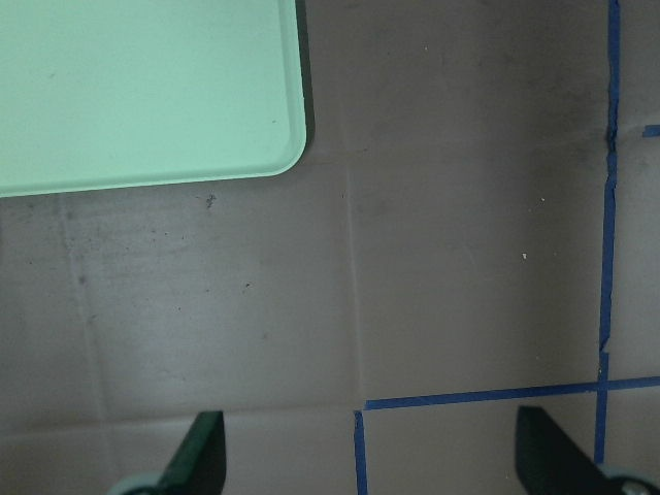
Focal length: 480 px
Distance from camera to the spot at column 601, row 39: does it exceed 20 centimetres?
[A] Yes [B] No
A
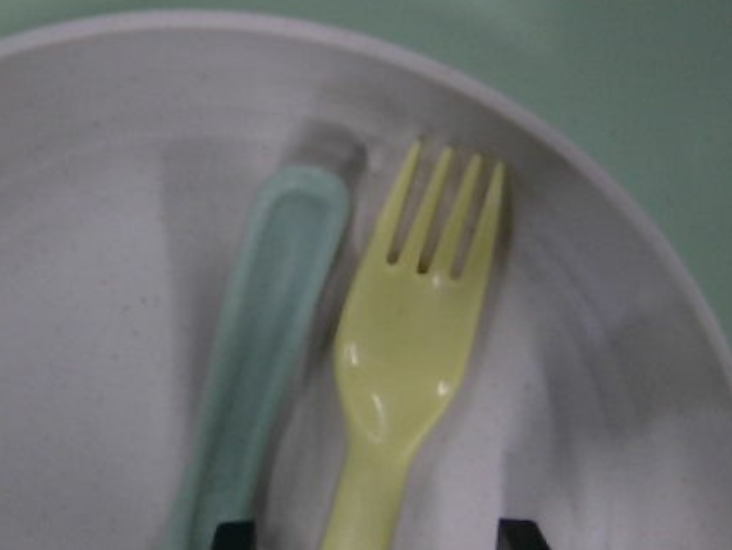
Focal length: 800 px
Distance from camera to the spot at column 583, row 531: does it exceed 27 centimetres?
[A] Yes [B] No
B
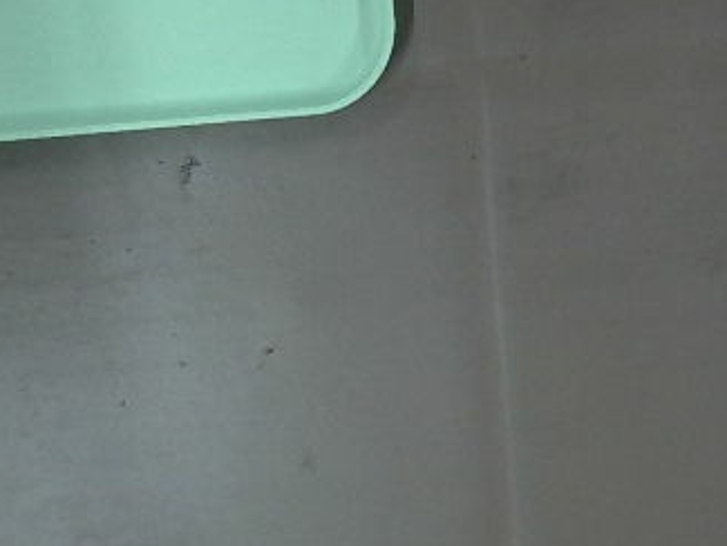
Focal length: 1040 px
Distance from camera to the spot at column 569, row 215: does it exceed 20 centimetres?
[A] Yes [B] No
A
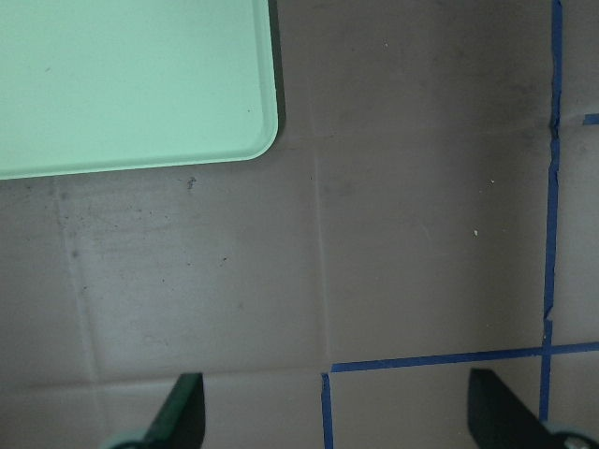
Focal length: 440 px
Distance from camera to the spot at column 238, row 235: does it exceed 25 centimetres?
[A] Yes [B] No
A
